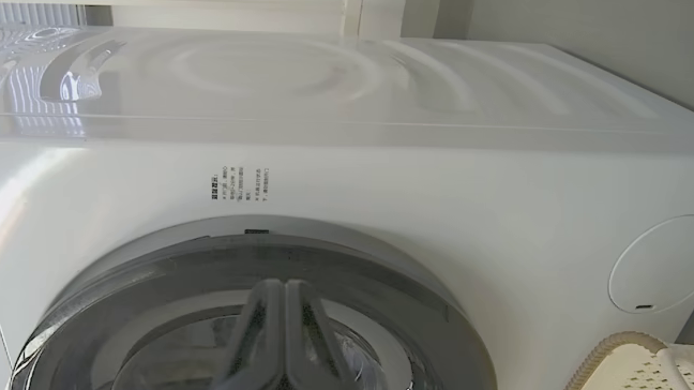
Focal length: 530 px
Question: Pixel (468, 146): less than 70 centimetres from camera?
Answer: Yes.

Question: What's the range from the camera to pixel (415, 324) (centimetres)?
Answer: The camera is 42.9 centimetres from pixel (415, 324).

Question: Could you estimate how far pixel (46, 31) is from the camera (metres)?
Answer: That's 0.599 metres.

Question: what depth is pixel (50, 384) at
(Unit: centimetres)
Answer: Approximately 41.3 centimetres.

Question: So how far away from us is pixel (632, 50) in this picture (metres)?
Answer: Its depth is about 0.653 metres.

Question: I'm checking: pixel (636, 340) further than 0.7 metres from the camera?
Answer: No.

